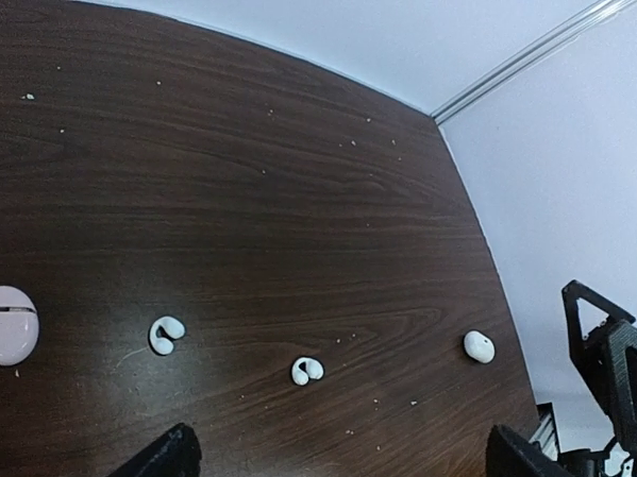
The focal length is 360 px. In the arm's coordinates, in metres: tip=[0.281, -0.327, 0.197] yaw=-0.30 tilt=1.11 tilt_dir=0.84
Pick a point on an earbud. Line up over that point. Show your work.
Earbud: at (174, 328)
Where the gripper would land: (176, 438)
Error right in the image ≈ -0.016 m
Error up in the image ≈ 0.078 m
Image right, in the arm's axes = (cos(yaw), sin(yaw)) = (cos(-0.30), sin(-0.30)) = (0.955, -0.296)
Image up, in the arm's axes = (-sin(yaw), cos(yaw)) = (0.296, 0.955)
Move = error right × image right + error up × image up = -0.016 × (0.955, -0.296) + 0.078 × (0.296, 0.955) = (0.008, 0.079) m
Goal = tip + move = (0.281, -0.327) + (0.008, 0.079) = (0.289, -0.248) m
Length of the move = √(0.008² + 0.079²) = 0.079 m
Lined up before moving (within 0.02 m)? 0.079 ≥ 0.02, so no
